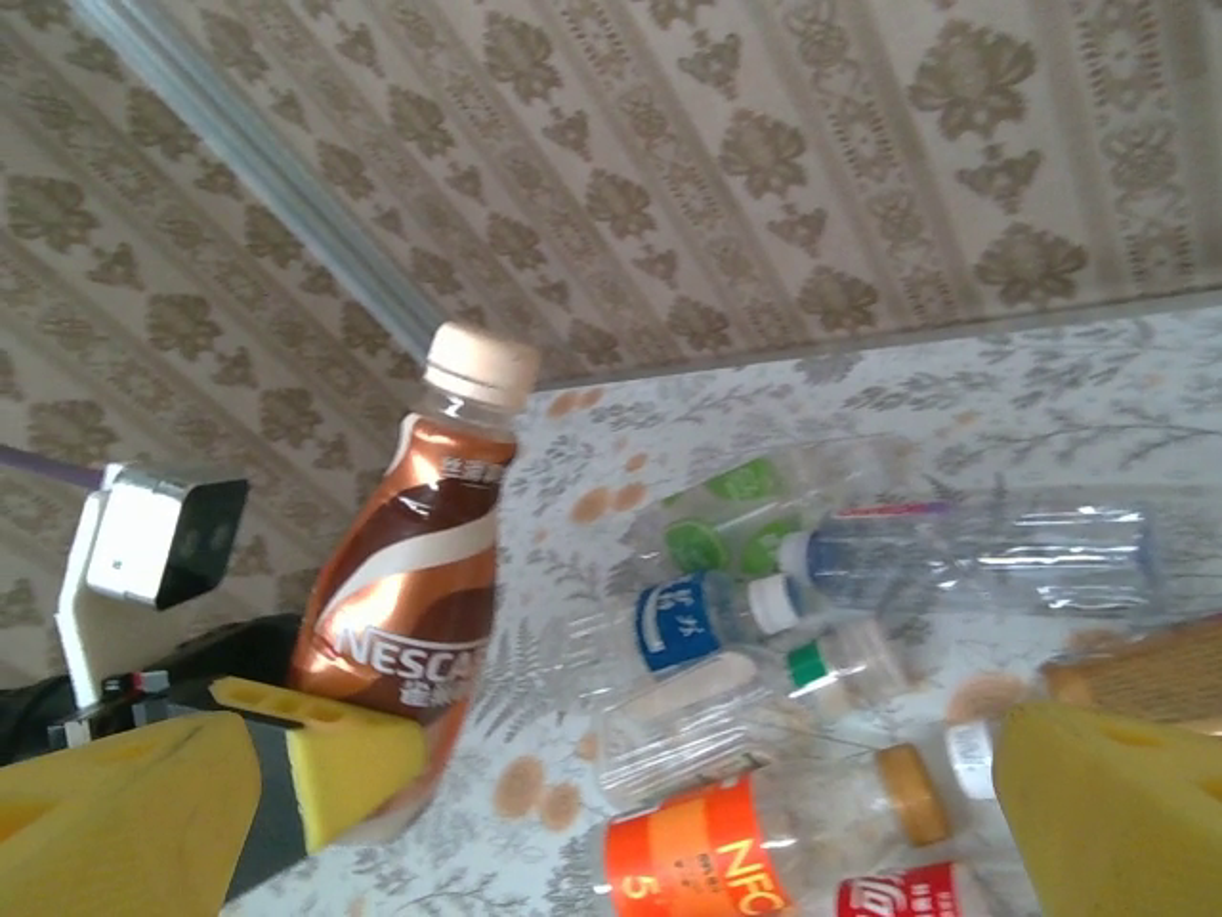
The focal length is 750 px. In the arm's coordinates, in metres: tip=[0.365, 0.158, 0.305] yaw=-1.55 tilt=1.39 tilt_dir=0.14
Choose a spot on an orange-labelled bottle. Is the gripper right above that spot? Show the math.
Orange-labelled bottle: at (724, 866)
Going straight down, the gripper lands: below the picture
Offset right in the picture ≈ -0.097 m
Offset up in the picture ≈ 0.092 m
Picture right, in the arm's axes = (cos(yaw), sin(yaw)) = (cos(-1.55), sin(-1.55)) = (0.021, -1.000)
Picture up, in the arm's axes = (-sin(yaw), cos(yaw)) = (1.000, 0.021)
Move = offset right × picture right + offset up × picture up = -0.097 × (0.021, -1.000) + 0.092 × (1.000, 0.021) = (0.090, 0.099) m
Goal = tip + move = (0.365, 0.158) + (0.090, 0.099) = (0.455, 0.257) m
Distance to move = √(0.090² + 0.099²) = 0.134 m
Lined up (within 0.02 m)? 0.134 ≥ 0.02, so no
